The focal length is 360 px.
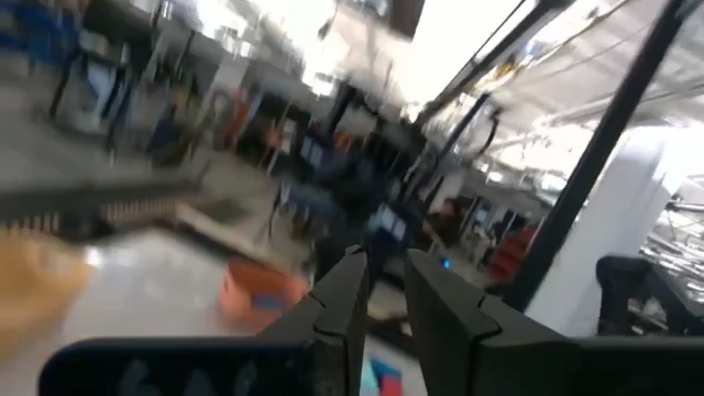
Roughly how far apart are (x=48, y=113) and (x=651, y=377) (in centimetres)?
500.2

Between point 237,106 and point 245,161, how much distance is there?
0.731 m

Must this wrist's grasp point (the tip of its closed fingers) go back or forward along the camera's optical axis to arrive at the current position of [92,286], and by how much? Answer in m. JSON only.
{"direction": "forward", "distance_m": 0.355}

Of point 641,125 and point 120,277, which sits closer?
point 120,277

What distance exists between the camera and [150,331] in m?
0.433

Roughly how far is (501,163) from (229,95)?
3490mm

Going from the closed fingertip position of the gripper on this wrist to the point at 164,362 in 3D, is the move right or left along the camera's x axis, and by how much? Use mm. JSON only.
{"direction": "left", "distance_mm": 29}

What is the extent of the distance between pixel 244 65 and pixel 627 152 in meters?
4.349

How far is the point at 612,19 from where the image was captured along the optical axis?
2.324m

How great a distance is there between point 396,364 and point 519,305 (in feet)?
0.914

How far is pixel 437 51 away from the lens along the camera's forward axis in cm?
336.3

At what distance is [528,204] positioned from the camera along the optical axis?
3.945 metres

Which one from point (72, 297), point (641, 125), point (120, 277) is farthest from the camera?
point (641, 125)

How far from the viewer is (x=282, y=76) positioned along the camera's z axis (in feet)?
15.198

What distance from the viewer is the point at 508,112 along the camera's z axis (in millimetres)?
3798

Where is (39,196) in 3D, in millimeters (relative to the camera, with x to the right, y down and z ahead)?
(-1995, -31, 2225)

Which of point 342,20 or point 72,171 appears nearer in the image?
point 72,171

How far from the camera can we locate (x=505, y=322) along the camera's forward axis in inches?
2.47

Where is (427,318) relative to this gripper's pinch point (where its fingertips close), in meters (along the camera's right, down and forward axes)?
(0.007, 0.008, -0.028)

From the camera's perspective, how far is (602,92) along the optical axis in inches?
119.00

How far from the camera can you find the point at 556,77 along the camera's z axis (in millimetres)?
3106

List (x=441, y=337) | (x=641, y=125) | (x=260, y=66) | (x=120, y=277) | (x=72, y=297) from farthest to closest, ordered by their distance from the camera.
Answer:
1. (x=260, y=66)
2. (x=641, y=125)
3. (x=120, y=277)
4. (x=72, y=297)
5. (x=441, y=337)

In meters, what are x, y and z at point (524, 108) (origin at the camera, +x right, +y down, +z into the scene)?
(1.793, -0.986, 3.759)

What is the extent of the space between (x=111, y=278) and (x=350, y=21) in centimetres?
365.1

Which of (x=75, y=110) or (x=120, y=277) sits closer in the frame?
(x=120, y=277)

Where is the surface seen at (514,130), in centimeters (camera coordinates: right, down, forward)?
(172.2, -76.8, 384.0)

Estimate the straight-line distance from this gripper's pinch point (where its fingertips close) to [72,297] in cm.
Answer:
42.9
